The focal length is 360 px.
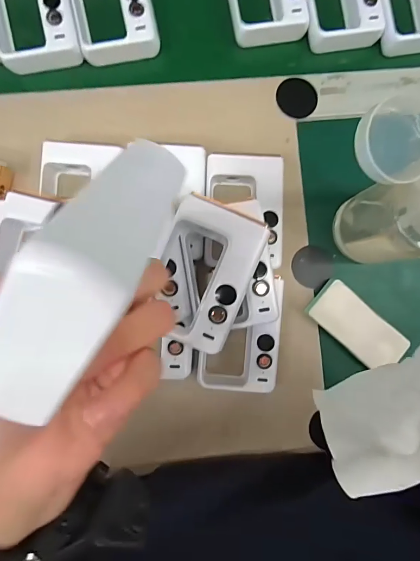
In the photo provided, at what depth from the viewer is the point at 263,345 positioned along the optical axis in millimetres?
299

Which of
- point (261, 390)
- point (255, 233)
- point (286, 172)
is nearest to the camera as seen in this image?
point (255, 233)

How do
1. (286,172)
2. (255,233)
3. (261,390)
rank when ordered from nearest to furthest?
1. (255,233)
2. (261,390)
3. (286,172)

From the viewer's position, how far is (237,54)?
336 millimetres

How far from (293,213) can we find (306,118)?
88mm

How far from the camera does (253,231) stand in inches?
9.76

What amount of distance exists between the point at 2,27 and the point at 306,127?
27.8cm

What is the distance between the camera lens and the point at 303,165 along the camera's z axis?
32.6 centimetres

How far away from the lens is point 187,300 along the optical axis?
0.276 meters

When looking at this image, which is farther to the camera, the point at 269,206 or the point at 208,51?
the point at 208,51

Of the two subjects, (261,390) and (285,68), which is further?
(285,68)

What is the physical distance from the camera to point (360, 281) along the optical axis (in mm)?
332

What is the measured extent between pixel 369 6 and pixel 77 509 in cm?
42.4

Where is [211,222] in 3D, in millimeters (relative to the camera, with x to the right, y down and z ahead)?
(2, -40, 247)

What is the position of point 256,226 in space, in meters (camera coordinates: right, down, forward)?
(0.033, -0.037, 0.248)

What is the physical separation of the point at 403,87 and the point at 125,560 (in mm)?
476

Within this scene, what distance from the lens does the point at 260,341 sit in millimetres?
299

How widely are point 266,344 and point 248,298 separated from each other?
0.163ft

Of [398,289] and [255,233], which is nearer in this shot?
[255,233]

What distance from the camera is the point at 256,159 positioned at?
0.984 ft

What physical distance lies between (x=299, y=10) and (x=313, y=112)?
0.281ft

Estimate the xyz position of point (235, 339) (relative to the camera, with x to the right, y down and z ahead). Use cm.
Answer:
(2.4, 5.3, 32.8)

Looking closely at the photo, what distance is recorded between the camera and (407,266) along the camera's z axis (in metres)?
0.326
